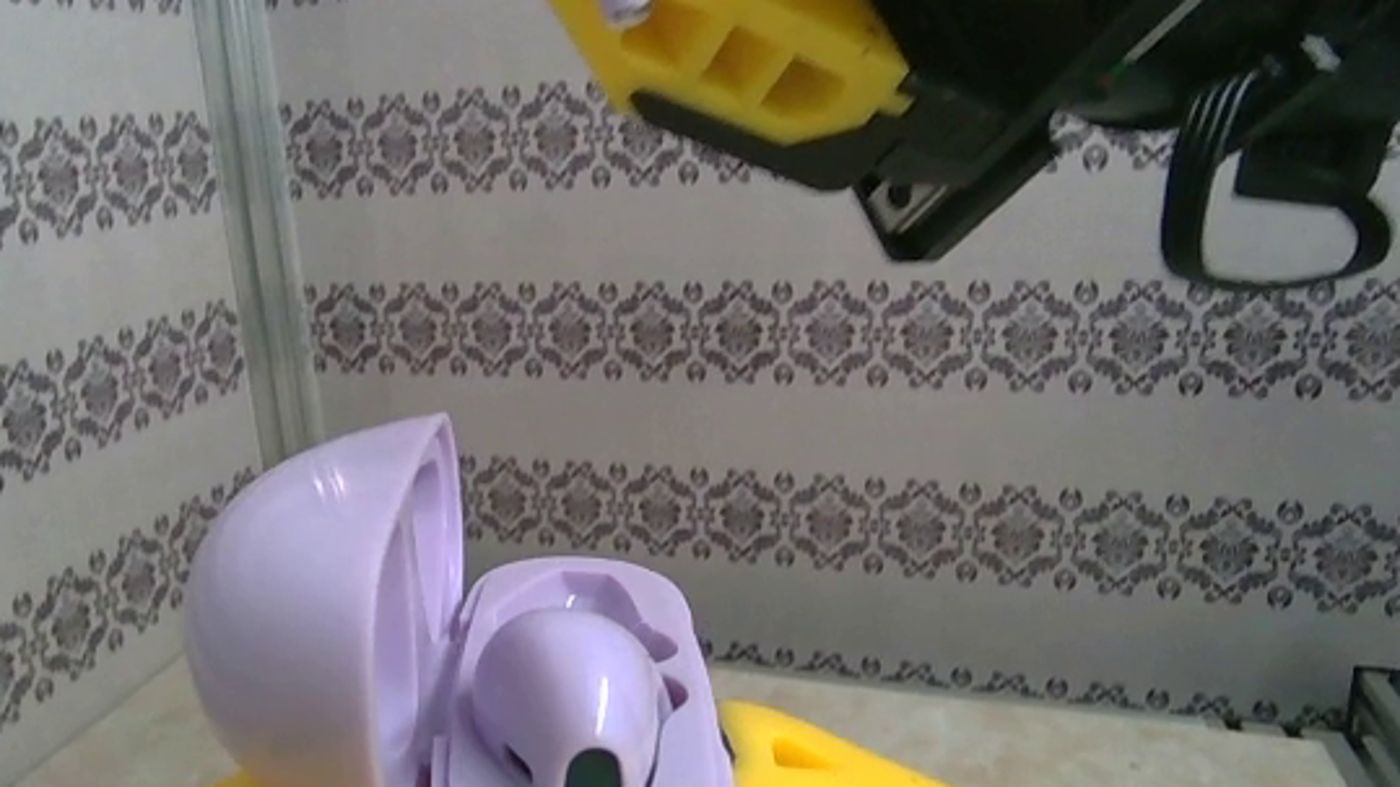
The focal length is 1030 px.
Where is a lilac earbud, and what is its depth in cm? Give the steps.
Position in the image: (567, 684)
Endpoints: (474, 686), (657, 734)
Size in pixels = sqrt((657 - 474)^2 + (734 - 686)^2) = 189 px
Physical size: about 1.3 cm
Depth = focal length * physical size / size in pixels = 1030 * 1.3 / 189 = 7.1 cm
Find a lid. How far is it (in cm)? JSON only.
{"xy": [323, 580], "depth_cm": 6.3}
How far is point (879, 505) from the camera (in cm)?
67.9
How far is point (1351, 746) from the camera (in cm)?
58.1
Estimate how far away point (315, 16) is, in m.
0.717
